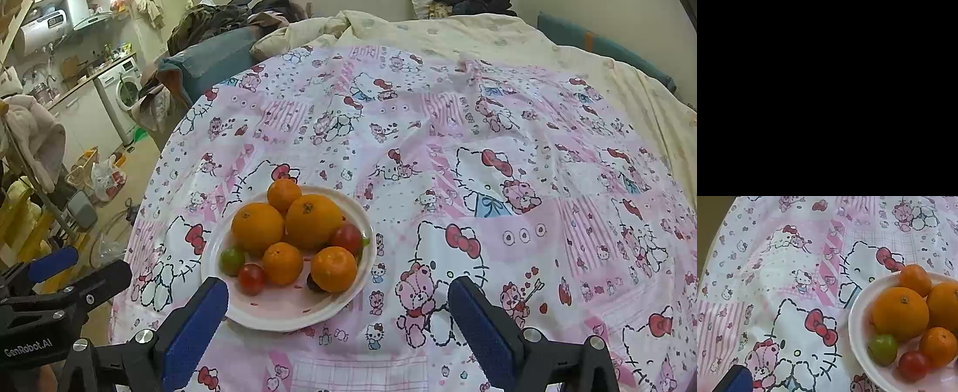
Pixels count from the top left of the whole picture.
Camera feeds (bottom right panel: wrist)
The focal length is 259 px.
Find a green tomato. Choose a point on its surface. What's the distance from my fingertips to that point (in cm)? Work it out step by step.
Where the fingertips would meet: at (861, 361), depth ≈ 13.1 cm
Green tomato: at (883, 349), depth ≈ 26.0 cm
Forward = object depth - fingertip depth = 26.0 - 13.1 = 12.9 cm
Right of the fingertips ≈ 2.3 cm
Down from the fingertips ≈ 2.2 cm
Straight-line distance = √(forward² + right² + down²) = √(12.9² + 2.3² + 2.2²) = 13.3 cm
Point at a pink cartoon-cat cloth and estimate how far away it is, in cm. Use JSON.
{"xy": [785, 260], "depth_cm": 32.8}
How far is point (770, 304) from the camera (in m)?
0.281
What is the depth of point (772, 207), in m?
0.403
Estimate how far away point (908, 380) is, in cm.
25.9
